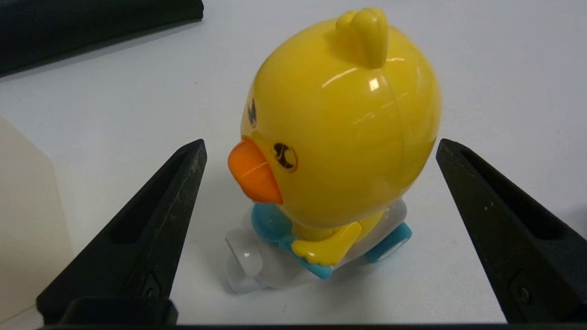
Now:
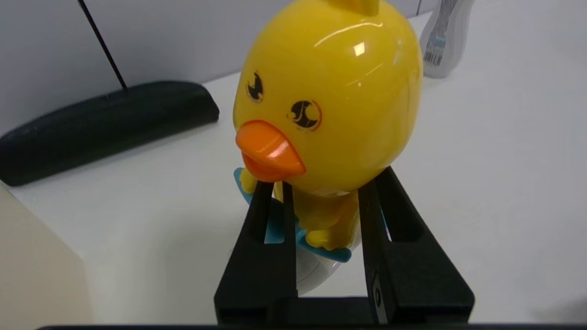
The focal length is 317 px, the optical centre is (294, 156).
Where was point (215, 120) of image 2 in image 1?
[199, 18]
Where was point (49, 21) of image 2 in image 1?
out of view
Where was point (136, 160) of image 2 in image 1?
[109, 59]
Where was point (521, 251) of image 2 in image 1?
[534, 157]
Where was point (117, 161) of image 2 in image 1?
[87, 61]
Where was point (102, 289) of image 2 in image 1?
[75, 189]
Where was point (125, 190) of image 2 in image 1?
[97, 91]
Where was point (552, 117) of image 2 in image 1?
[582, 22]
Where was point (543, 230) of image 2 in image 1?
[559, 136]
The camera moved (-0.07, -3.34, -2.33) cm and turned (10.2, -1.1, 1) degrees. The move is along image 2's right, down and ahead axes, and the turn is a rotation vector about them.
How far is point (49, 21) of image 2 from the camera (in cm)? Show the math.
In image 1: out of view, so can't triangulate
Depth ≈ 25.5 cm
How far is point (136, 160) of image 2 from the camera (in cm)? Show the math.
In image 1: (109, 59)
Lens distortion: small
With the camera's turn undone = (109, 59) rotated by (-10.2, 1.1, -1) degrees = (122, 122)
Shift in y = 122 - 160 = -38 px
Pixels from centre = 122 - 156 = -34 px
Depth = (focal length * move down - pixels from centre * move ahead) / shift = (317 * (-3.34) - (-34) * (-2.33)) / (-38) = (-1058.78 - 79.22) / (-38) = -1138 / (-38) = 29.9 cm
